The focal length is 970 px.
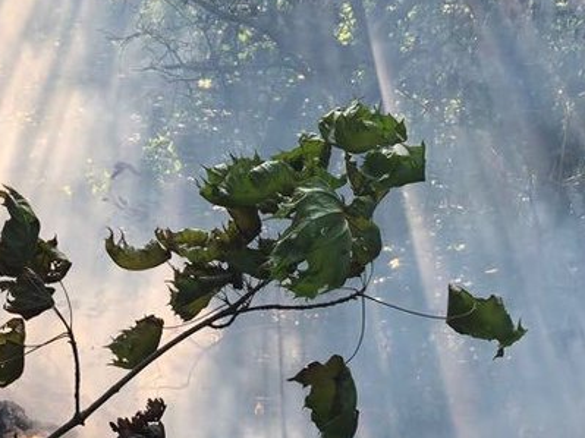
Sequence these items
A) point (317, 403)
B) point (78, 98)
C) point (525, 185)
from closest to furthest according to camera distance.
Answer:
point (317, 403) < point (525, 185) < point (78, 98)

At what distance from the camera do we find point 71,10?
18226 mm

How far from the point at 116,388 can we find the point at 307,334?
12.5 meters

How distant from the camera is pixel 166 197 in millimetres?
16103

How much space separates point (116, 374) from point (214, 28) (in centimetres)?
474

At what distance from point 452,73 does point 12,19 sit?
1090cm

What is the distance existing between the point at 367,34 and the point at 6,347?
7932 mm

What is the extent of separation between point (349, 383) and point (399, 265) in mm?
12800

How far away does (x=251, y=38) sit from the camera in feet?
38.0

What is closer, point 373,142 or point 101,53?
point 373,142

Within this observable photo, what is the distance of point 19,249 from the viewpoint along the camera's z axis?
1042 millimetres

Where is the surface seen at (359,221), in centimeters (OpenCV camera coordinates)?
(6, 0, 97)

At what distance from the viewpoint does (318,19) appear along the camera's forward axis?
952 centimetres

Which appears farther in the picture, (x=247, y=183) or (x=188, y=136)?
(x=188, y=136)

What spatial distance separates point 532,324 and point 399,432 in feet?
6.83

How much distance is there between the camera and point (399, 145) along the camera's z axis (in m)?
1.05

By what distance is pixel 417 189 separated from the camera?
13.1m

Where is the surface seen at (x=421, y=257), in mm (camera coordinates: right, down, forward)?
(1692, 519, 13602)

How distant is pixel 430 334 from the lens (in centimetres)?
1260

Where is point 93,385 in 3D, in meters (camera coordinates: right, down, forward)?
(-2.43, 2.05, 11.67)

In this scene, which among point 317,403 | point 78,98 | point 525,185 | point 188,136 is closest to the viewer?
point 317,403

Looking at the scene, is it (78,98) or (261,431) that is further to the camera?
(78,98)

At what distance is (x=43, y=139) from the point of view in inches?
742
